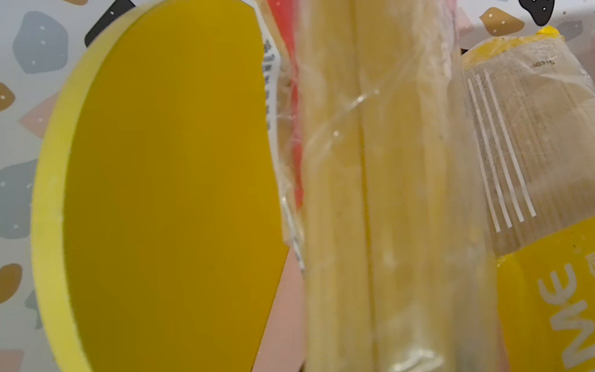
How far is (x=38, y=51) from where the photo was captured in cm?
30.8

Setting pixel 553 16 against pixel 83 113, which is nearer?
pixel 83 113

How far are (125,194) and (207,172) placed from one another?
0.040m

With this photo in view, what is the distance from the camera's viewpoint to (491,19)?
32.9cm

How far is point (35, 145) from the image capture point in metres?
0.314

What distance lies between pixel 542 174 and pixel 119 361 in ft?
0.553

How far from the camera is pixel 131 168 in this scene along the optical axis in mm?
155

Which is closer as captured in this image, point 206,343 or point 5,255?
point 206,343

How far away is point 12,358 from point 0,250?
0.064 meters

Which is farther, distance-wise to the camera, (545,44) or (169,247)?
(545,44)

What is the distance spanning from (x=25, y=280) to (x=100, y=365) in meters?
0.205

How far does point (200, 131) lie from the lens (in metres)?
0.183

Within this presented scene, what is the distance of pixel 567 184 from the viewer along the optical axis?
14.5cm

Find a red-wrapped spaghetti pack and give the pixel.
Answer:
[374,139]

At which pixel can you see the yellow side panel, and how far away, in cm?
(167,200), 16.8 cm

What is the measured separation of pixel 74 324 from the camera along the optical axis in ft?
0.453

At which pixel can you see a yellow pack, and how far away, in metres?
(572, 293), 0.124 metres

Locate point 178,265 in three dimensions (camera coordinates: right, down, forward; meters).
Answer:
(-0.042, 0.027, 0.171)

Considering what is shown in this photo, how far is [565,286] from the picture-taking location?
5.00 inches

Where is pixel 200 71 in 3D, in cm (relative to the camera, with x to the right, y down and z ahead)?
(-4.0, -4.7, 18.4)
